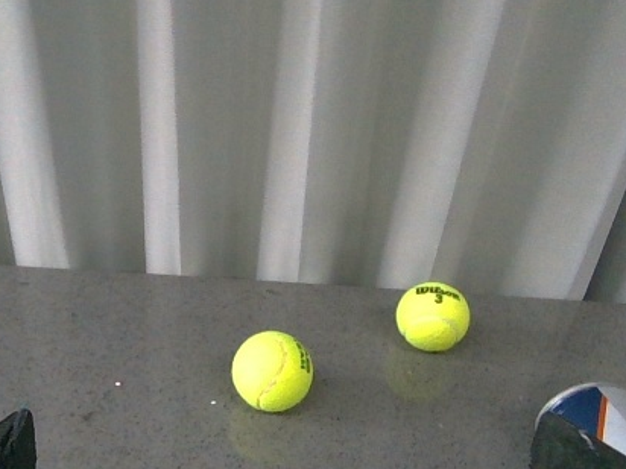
**Question:** How far apart are the jaw tips and the can in meters? Answer in JSON.
**Answer:** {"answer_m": 0.387}

